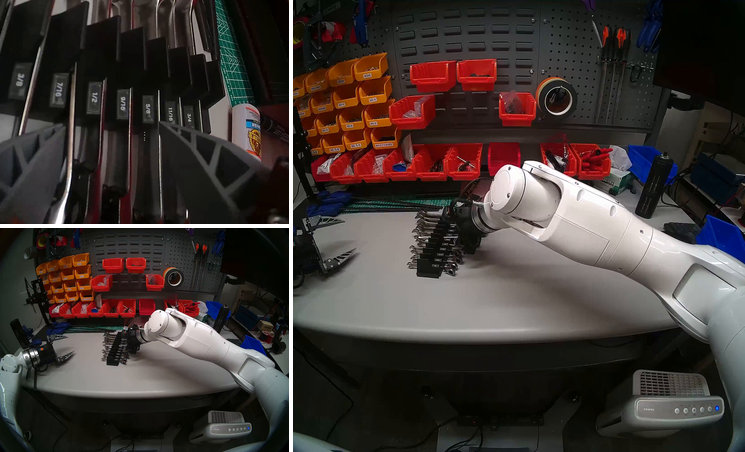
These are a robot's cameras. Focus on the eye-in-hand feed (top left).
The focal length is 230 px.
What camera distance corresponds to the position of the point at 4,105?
96 mm

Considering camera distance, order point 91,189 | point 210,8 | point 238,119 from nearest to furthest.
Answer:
point 91,189 < point 238,119 < point 210,8

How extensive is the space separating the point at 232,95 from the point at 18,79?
0.725 ft

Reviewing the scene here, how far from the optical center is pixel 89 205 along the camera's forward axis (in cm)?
10.7

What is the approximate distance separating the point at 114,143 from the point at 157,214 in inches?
1.67

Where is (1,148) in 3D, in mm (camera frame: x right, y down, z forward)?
(-52, 15, 80)

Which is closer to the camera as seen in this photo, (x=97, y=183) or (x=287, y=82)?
(x=97, y=183)

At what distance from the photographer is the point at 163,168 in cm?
13.7

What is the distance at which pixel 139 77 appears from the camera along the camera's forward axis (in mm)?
125

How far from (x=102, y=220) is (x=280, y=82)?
36.1cm

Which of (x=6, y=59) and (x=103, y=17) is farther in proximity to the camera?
(x=103, y=17)

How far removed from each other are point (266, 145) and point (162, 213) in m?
0.21

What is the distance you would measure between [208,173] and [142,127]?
5.9 centimetres

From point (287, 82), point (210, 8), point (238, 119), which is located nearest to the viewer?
point (238, 119)

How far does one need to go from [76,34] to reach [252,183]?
0.301 feet

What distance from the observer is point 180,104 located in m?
0.15

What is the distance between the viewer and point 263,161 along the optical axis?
272 millimetres

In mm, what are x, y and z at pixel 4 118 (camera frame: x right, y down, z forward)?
(-67, 5, 104)

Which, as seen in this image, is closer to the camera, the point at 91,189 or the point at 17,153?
the point at 17,153

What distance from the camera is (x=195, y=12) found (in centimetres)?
24.7

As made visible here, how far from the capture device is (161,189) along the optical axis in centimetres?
13.2

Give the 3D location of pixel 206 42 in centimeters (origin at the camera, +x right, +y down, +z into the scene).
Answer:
(6.7, -7.0, 23.9)

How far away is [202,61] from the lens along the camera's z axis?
0.16m
